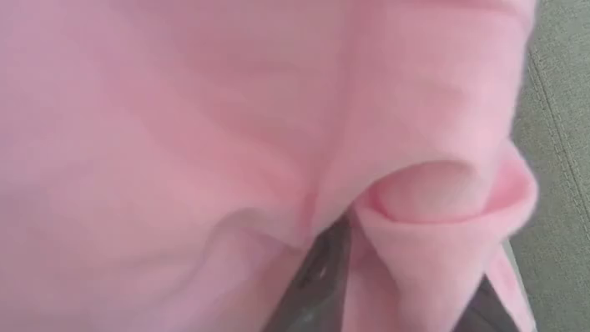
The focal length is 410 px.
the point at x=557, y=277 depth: 25.0 cm
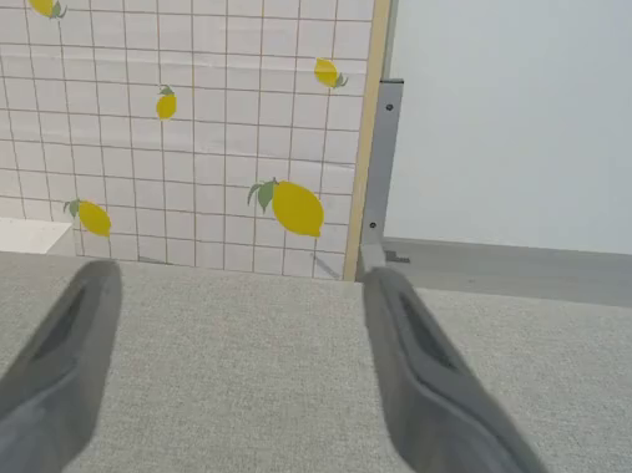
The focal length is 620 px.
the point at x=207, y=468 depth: 28.0 cm
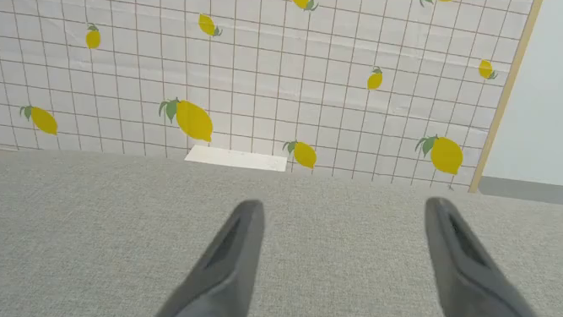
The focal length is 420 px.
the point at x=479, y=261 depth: 9.4 cm
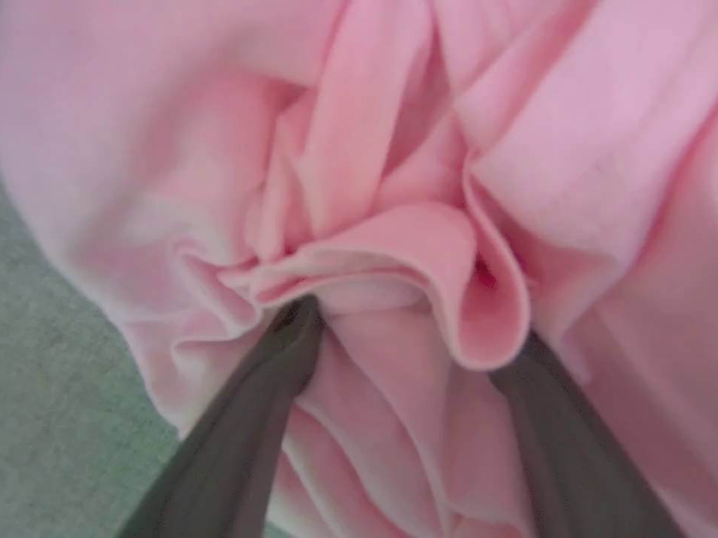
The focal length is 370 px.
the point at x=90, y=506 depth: 11.1 cm
